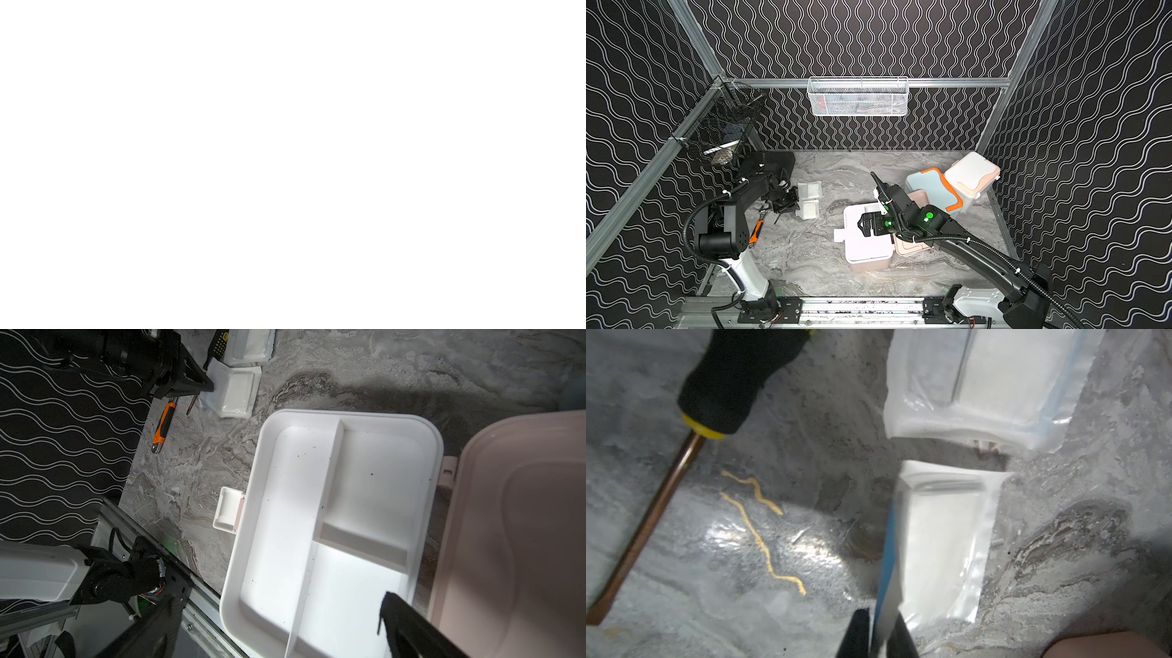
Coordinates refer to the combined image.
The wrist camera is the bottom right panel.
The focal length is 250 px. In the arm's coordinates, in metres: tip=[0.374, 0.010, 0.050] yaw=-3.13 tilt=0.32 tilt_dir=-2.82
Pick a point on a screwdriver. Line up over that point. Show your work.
Screwdriver: at (738, 355)
Going straight down, the gripper lands at: (856, 559)
Error right in the picture ≈ -0.036 m
Error up in the picture ≈ 0.089 m
Picture right, in the arm's axes = (cos(yaw), sin(yaw)) = (cos(-3.13), sin(-3.13)) = (-1.000, -0.012)
Picture up, in the arm's axes = (-sin(yaw), cos(yaw)) = (0.012, -1.000)
Move = error right · picture right + error up · picture up = -0.036 · (-1.000, -0.012) + 0.089 · (0.012, -1.000) = (0.037, -0.089) m
Target = tip + move = (0.374, 0.010) + (0.037, -0.089) = (0.411, -0.079) m
Distance to move = √(0.037² + (-0.089)²) = 0.096 m
Lined up already (within 0.02 m)? 0.096 ≥ 0.02, so no
